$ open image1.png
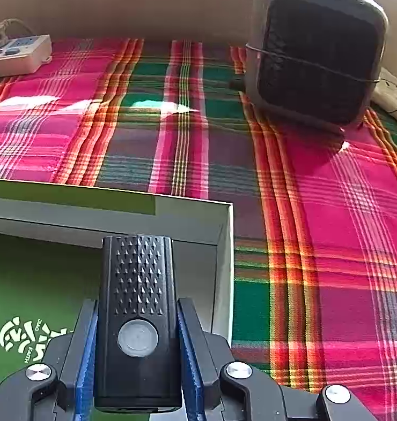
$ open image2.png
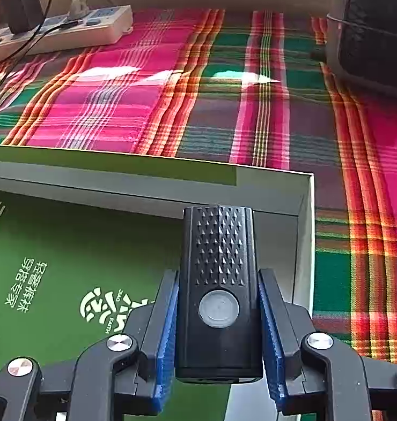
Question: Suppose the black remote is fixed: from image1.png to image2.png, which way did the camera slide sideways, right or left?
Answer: left

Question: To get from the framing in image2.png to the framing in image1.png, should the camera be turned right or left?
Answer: right

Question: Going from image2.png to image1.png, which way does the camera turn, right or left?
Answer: right

